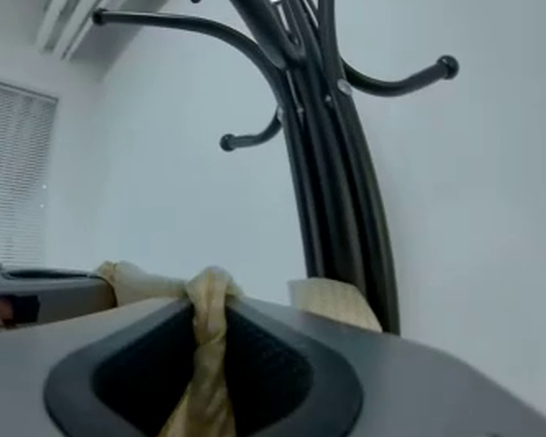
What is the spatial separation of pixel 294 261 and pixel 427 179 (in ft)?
1.123

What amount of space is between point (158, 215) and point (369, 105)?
81.6 cm

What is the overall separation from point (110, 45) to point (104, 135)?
0.922m

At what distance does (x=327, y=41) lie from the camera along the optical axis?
0.159 meters

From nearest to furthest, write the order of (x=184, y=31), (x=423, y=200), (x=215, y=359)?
(x=215, y=359) < (x=423, y=200) < (x=184, y=31)

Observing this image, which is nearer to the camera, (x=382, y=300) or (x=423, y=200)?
(x=382, y=300)

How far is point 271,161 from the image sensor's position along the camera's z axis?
2.171ft

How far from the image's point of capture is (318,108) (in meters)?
0.160

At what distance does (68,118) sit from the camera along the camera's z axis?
1.255 m

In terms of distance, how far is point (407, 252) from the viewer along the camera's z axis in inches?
19.72

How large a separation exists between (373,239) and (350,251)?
0.015 m

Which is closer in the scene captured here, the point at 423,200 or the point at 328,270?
the point at 328,270

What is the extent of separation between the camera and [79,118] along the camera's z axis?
1.326 metres

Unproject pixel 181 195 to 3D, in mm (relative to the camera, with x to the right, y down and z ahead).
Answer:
(-327, -78, 849)

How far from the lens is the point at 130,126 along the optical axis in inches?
42.97

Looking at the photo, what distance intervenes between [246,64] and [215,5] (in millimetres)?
427

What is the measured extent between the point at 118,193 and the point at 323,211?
1254 millimetres

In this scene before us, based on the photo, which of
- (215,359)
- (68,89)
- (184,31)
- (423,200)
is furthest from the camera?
(68,89)

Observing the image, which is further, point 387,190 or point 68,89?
point 68,89

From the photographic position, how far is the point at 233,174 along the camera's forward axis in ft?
2.389

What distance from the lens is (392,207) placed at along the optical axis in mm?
516

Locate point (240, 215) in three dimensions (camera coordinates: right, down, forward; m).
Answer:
(-0.092, -0.008, 0.710)

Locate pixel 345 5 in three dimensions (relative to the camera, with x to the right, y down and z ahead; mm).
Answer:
(230, -559, 537)
